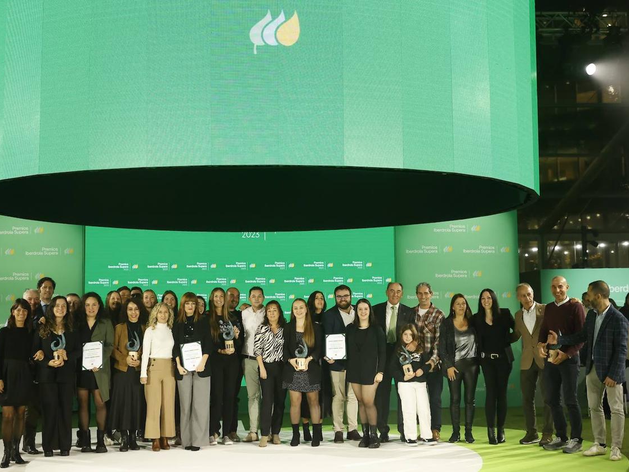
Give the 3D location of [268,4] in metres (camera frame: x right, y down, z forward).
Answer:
(-0.11, -0.56, 1.77)

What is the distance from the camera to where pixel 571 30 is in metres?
12.4

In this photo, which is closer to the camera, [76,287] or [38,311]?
[38,311]

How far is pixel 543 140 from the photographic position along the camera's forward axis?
1579 centimetres

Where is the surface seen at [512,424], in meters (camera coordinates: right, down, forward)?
(2.28, 2.17, 8.47)

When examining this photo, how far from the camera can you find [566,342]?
621 cm

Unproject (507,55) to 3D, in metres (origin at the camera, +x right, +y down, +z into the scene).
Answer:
(0.57, -0.53, 2.17)

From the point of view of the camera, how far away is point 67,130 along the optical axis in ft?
6.12

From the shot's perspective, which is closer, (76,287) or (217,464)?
(217,464)

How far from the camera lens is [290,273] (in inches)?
386

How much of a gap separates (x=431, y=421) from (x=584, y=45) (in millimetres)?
8219

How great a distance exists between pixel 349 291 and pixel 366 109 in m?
5.33

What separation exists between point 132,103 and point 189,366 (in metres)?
4.86

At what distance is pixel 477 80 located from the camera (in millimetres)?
2043

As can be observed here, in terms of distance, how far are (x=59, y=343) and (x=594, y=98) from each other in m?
13.5

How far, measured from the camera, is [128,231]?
9.53 meters

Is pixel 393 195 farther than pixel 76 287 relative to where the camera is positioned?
No

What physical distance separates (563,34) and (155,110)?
39.2ft

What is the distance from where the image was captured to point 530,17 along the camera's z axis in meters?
2.52

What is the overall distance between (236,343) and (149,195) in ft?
12.2

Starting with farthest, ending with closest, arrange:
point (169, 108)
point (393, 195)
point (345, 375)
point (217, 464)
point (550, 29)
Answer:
point (550, 29) > point (345, 375) > point (217, 464) > point (393, 195) > point (169, 108)

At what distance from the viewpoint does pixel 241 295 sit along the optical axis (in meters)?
9.71

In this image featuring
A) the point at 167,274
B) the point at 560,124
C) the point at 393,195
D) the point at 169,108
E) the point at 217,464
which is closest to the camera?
the point at 169,108
